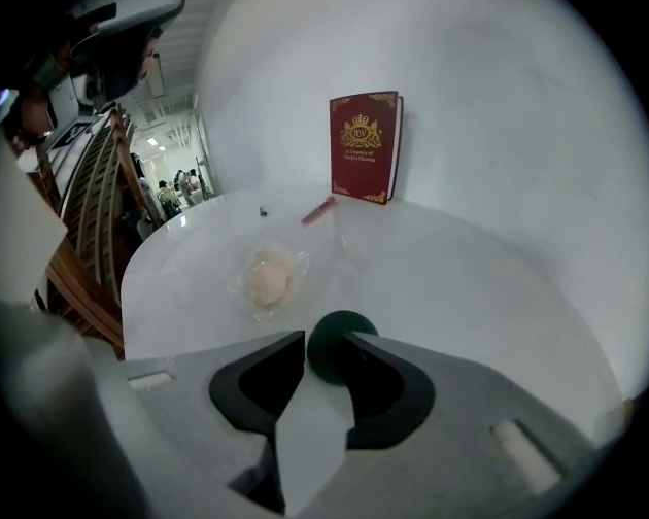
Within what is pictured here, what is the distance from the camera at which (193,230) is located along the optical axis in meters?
0.303

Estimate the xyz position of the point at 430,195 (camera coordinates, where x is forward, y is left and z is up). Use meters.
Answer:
(0.280, -0.226, 0.136)

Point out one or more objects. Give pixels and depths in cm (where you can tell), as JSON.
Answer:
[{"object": "ball", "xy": [333, 349]}, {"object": "puff", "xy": [268, 279]}, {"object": "stick", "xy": [319, 210], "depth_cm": 29.5}]

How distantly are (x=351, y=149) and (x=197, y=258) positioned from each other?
0.366 meters

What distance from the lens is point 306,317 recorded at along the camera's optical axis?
0.465 ft

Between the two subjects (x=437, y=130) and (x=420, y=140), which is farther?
(x=420, y=140)

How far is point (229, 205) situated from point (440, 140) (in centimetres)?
53.8

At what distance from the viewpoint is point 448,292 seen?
14.8 cm

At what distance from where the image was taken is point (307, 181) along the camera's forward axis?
570mm

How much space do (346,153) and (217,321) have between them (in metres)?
0.376

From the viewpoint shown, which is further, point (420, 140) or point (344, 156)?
point (344, 156)

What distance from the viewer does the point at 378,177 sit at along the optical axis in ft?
0.932

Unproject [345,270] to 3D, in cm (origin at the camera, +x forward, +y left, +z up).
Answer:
(18.5, -2.5, -1.3)

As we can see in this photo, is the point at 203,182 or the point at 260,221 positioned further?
the point at 203,182

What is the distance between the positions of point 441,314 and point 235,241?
30.9 cm

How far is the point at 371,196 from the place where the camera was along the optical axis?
318 millimetres

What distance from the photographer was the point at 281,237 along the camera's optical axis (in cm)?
24.5

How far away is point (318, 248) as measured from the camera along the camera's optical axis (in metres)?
0.218
